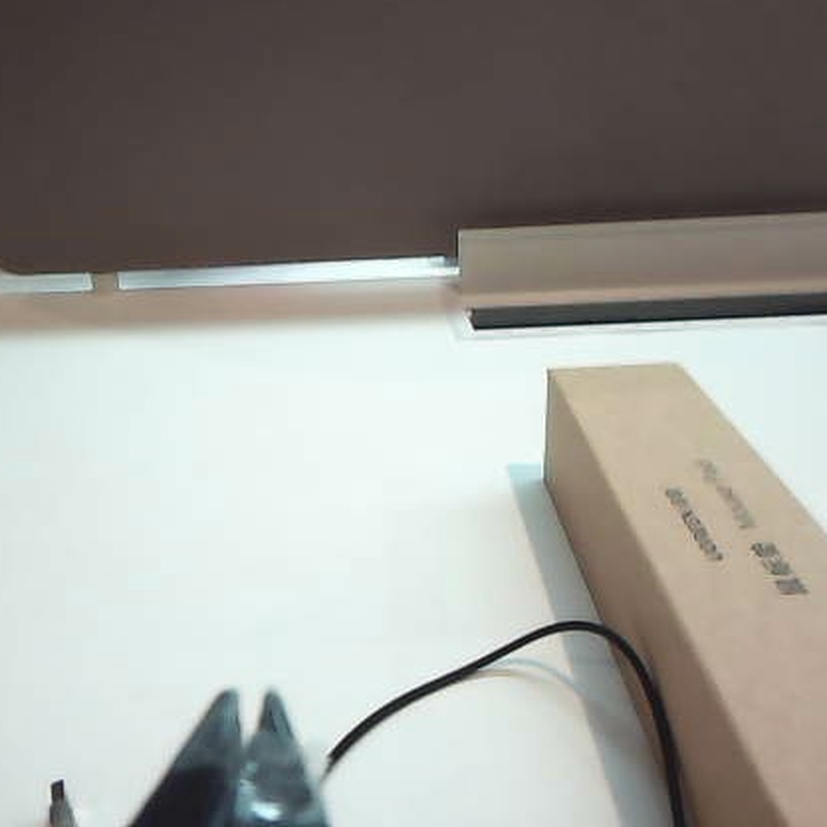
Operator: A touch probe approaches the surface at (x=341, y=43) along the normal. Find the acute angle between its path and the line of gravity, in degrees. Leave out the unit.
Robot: 85
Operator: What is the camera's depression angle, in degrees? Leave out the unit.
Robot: 27
